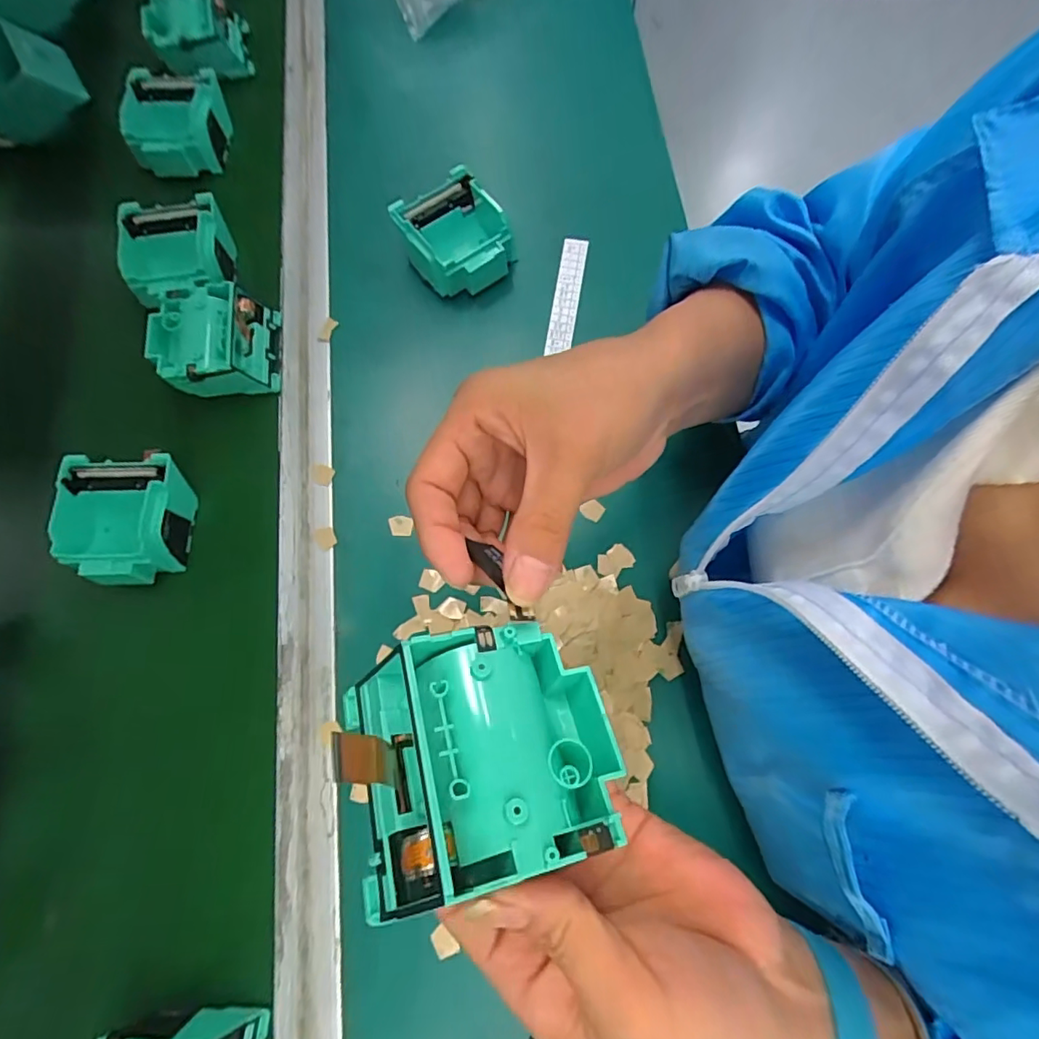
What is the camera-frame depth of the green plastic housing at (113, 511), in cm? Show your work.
Edges: (49, 519), (195, 519)
Actual size parallel to the image plane ≈ 9.9 cm
Size in the image = 195 - 49 = 146 px
Focal length ≈ 550 px
Depth = focal length * actual size / size in the image = 550 * 9.9 / 146 = 37.3 cm
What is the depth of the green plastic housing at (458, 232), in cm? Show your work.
Edges: (432, 190), (488, 289)
Actual size parallel to the image plane ≈ 8.8 cm
Size in the image = sqrt((488 - 432)^2 + (289 - 190)^2) = 114 px
Depth = focal length * actual size / size in the image = 550 * 8.8 / 114 = 42.5 cm
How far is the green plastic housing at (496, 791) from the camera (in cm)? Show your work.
Edges: (335, 778), (604, 705)
Actual size parallel to the image plane ≈ 9.3 cm
Size in the image = sqrt((604 - 335)^2 + (778 - 705)^2) = 279 px
Depth = focal length * actual size / size in the image = 550 * 9.3 / 279 = 18.3 cm
